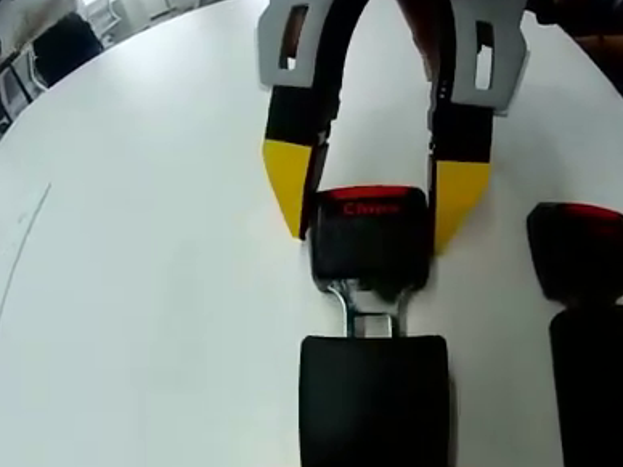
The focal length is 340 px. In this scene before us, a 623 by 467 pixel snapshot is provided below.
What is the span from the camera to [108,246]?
0.204 meters

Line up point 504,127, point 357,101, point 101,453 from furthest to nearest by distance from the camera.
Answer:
point 357,101 → point 504,127 → point 101,453

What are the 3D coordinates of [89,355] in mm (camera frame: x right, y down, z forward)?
(-137, 61, 163)

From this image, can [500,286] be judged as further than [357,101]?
No

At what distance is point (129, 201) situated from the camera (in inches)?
8.71

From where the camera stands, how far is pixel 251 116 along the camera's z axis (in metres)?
0.240

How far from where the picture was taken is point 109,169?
25.3 cm

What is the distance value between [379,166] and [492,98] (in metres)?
0.088

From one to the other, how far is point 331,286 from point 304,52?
0.095 meters

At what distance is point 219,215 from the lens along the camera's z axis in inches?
7.56

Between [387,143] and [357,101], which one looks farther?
[357,101]

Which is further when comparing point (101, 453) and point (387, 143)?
point (387, 143)

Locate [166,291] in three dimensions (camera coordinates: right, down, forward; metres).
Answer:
(-0.080, 0.027, 0.173)

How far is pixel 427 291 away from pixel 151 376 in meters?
0.142

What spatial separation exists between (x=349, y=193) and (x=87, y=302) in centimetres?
17.5

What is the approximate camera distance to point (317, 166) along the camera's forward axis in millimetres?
140

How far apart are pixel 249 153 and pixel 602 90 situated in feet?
1.042

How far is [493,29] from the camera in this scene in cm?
9.4

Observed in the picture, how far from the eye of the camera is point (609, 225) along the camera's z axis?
0.359ft

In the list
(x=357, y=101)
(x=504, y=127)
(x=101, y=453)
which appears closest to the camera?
(x=101, y=453)

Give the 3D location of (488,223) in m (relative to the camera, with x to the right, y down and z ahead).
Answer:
(0.089, -0.008, 0.157)

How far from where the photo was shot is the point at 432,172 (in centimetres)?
12.6

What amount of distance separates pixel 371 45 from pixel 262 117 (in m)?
0.129
